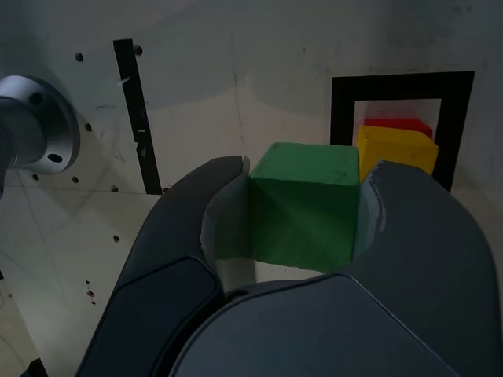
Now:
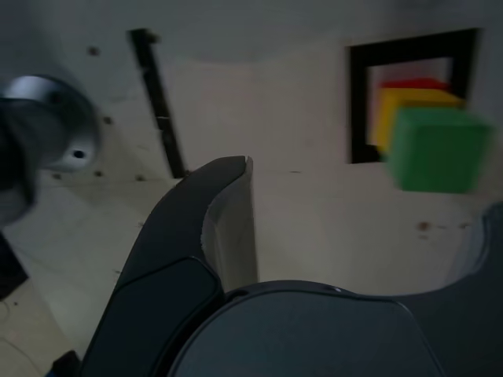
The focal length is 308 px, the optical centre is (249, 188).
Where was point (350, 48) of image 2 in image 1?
[334, 79]
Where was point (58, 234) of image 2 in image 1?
[33, 235]
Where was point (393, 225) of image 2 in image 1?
hidden
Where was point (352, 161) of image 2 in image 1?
hidden
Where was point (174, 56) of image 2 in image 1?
[155, 69]
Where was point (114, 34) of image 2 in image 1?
[99, 42]
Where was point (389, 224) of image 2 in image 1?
hidden
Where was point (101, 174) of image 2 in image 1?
[78, 181]
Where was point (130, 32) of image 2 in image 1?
[114, 42]
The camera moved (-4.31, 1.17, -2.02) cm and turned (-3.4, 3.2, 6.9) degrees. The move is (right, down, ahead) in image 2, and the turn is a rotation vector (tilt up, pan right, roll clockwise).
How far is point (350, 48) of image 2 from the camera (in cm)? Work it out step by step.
Match in image 1: (334, 79)
Lens distortion: small
Corrected for the turn = (334, 79) rotated by (3.4, -3.2, -6.9) degrees = (303, 51)
Disparity in x = 303 − 350 = -47 px
Pixels from centre = 303 − 249 = 54 px
Depth = (focal length × move right − pixels from centre × move ahead) ÷ disparity = (308 × (-4.31) − 54 × (-2.02)) ÷ (-47) = (-1327.48 − (-109.08)) ÷ (-47) = -1218.4 ÷ (-47) = 25.9 cm
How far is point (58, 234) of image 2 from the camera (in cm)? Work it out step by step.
Match in image 1: (33, 235)
Lens distortion: small
Corrected for the turn = (33, 235) rotated by (3.4, -3.2, -6.9) degrees = (15, 245)
Disparity in x = 15 − 58 = -43 px
Pixels from centre = 15 − 249 = -234 px
Depth = (focal length × move right − pixels from centre × move ahead) ÷ disparity = (308 × (-4.31) − (-234) × (-2.02)) ÷ (-43) = (-1327.48 − 472.68) ÷ (-43) = -1800.16 ÷ (-43) = 41.9 cm
